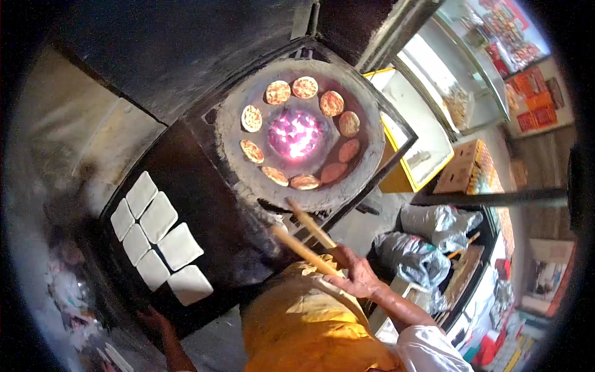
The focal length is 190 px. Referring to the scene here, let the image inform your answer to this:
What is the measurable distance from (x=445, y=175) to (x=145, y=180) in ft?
5.748

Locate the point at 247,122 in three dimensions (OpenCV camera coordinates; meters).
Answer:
(-0.164, -0.244, 0.654)

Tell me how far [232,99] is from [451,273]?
151.1 cm

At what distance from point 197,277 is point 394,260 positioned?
108.1 centimetres

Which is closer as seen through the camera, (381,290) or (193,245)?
(381,290)

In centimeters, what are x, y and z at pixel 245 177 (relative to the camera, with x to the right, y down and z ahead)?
(-14.1, -3.5, 55.1)

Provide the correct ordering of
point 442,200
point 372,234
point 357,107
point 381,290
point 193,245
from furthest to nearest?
point 372,234
point 442,200
point 357,107
point 193,245
point 381,290

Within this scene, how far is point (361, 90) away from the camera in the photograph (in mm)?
604

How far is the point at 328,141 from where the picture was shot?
731 mm

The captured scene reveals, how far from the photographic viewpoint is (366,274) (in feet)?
1.181

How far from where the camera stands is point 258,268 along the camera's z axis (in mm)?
512

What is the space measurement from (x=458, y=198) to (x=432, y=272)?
530 mm

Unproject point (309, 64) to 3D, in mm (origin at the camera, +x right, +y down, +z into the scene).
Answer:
(63, -472, 613)

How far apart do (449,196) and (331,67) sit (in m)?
1.124

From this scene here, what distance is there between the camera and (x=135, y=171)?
20.75 inches

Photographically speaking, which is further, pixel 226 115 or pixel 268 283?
pixel 226 115

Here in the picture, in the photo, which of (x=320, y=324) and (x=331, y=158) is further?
(x=331, y=158)

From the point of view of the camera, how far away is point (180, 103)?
50.5cm

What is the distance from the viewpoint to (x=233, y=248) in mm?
513

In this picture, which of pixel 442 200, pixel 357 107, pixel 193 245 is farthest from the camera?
pixel 442 200

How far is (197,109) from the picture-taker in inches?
22.34

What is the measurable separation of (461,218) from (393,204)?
0.587 metres

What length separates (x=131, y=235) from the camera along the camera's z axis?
18.93 inches
